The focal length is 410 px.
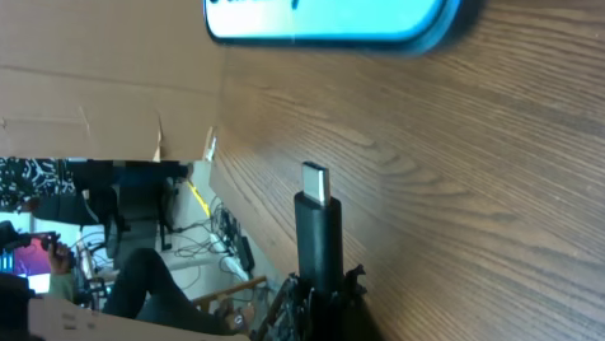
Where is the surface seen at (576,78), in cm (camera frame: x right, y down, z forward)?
(20.3, -6.8, 28.7)

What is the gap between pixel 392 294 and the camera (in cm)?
45.5

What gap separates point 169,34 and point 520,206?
0.666 meters

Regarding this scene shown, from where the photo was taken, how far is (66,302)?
0.975ft

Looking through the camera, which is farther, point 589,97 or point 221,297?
point 221,297

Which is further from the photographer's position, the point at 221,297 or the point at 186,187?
the point at 186,187

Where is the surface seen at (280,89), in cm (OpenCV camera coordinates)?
(-3.4, -12.8, 65.1)

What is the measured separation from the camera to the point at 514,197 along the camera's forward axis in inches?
13.08

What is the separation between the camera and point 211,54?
32.23 inches

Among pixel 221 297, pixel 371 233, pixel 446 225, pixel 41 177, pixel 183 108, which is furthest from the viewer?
pixel 41 177

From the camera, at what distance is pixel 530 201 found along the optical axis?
320 mm

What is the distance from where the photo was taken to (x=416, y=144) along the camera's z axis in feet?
1.374

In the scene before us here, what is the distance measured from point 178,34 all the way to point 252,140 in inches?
9.70

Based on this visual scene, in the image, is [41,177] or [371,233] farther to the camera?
[41,177]

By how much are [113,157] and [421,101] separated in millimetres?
604

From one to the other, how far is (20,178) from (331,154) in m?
3.459

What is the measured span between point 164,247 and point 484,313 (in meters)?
3.686

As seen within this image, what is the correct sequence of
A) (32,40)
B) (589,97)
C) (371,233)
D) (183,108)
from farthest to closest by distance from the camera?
(183,108) > (32,40) > (371,233) > (589,97)

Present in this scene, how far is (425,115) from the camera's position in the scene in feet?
1.339

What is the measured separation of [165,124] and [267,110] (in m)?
0.247

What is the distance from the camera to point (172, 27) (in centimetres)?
75.9

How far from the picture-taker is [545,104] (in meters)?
0.307

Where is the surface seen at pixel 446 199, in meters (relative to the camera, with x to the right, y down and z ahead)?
(0.139, 0.027, 0.390)
